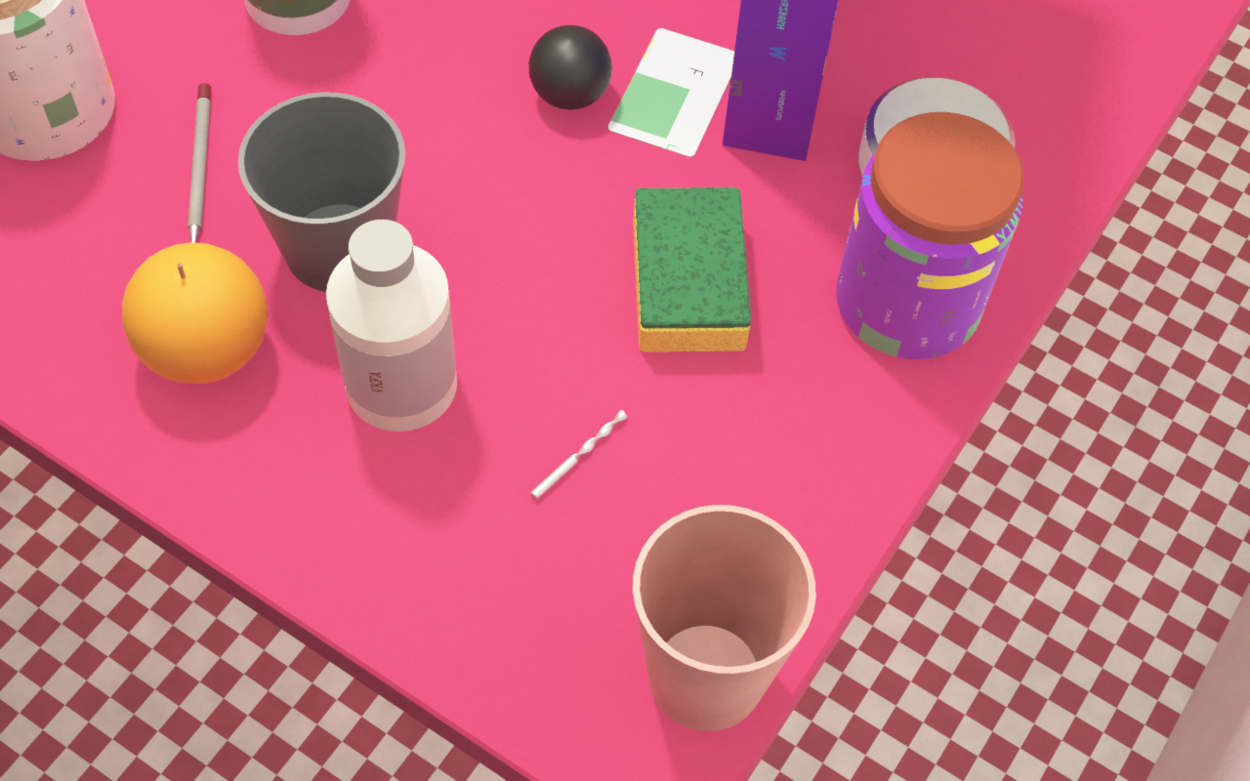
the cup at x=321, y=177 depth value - 96.1 centimeters
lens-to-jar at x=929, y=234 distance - 84.8 centimeters
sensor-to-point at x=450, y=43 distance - 104.8 centimeters
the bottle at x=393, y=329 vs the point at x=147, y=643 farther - The point at x=147, y=643
